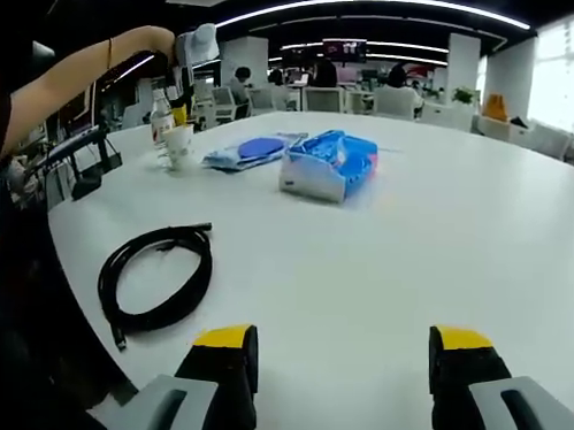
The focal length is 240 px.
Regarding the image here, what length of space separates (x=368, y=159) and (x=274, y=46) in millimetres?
5847

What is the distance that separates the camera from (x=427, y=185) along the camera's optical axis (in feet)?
1.095

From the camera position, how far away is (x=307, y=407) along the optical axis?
102 mm

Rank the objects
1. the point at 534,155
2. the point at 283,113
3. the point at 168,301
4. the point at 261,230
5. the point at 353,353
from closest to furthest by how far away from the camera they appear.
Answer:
the point at 353,353, the point at 168,301, the point at 261,230, the point at 534,155, the point at 283,113

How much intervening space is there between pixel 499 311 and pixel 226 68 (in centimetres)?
596.2

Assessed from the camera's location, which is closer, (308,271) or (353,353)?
(353,353)

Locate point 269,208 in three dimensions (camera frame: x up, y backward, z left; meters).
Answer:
(0.008, -0.304, 0.022)

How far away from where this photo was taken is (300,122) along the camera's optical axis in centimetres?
89.5

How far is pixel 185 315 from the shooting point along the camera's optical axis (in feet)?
0.540

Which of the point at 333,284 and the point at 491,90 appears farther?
the point at 491,90

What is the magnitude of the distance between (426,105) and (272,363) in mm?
3315

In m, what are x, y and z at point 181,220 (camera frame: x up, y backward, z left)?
(-0.006, -0.298, 0.140)

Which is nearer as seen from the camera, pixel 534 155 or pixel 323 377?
pixel 323 377

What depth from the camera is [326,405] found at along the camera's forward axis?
0.335ft

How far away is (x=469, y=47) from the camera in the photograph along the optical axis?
295.9cm

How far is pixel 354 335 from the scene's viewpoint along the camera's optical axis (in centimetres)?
14.2

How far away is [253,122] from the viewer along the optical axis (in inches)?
39.91

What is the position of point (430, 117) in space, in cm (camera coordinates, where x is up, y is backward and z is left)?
(127.6, -251.9, -177.8)

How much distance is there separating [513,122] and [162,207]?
3705 millimetres

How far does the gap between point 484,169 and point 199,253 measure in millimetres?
563

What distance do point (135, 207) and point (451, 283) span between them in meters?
0.442

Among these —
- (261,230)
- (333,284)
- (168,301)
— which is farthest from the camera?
(261,230)

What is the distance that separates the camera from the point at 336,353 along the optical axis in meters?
0.132
